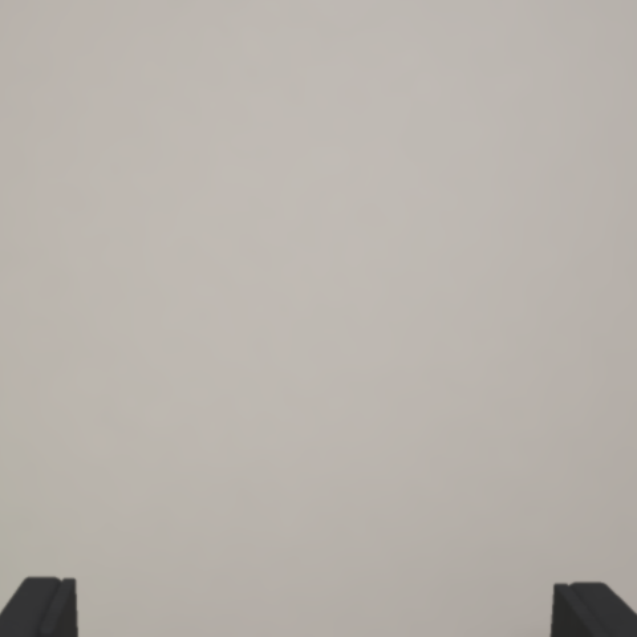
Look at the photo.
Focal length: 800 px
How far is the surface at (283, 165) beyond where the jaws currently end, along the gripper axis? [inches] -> about 2.2 in
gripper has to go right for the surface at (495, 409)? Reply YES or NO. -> YES
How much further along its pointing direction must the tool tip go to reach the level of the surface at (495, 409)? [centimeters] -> about 2.9 cm
